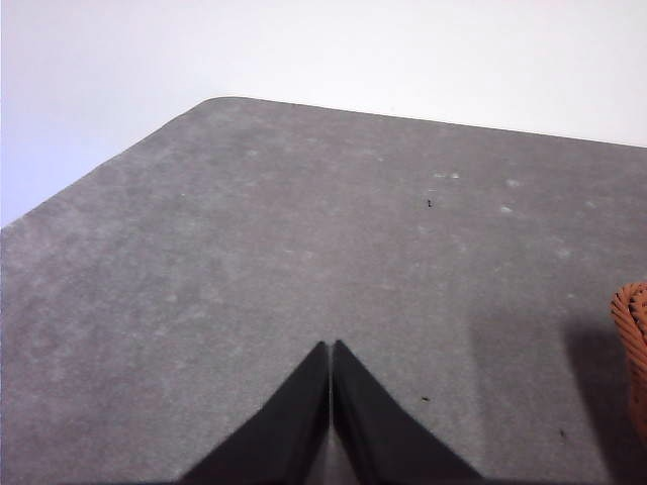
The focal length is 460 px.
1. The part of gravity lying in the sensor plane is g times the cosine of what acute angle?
around 33 deg
